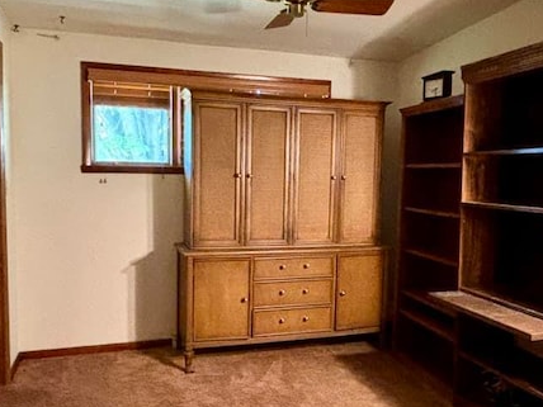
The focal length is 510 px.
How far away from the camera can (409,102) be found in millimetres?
4355

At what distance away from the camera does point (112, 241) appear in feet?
12.9

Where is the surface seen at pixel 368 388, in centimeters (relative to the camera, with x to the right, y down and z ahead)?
(62, 118, 322)

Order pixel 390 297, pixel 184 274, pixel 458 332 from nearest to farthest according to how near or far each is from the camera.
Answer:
pixel 458 332
pixel 184 274
pixel 390 297

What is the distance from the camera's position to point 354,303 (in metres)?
3.88

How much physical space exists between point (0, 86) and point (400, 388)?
3.09 metres

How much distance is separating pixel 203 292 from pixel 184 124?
1289 millimetres

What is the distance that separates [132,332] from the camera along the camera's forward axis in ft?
13.2

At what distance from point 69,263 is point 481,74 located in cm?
307

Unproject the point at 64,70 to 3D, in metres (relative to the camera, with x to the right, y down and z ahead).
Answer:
(-1.48, -0.95, 3.78)

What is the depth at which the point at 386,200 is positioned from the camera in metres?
4.48

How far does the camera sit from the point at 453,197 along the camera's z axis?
3.68 meters

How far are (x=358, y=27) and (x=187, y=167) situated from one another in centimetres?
156

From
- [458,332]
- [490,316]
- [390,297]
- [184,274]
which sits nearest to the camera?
[490,316]

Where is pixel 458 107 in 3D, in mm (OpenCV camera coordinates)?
(1170, -601, 3187)

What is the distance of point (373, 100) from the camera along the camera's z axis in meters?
4.19

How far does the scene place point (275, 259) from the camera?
12.0 ft

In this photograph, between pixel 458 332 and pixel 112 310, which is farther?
pixel 112 310

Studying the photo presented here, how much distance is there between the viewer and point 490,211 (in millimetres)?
2973

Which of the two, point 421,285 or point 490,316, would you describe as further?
point 421,285

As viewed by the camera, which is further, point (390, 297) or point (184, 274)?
point (390, 297)

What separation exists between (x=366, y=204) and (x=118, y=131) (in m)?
1.97

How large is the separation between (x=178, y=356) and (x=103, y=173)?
1478mm
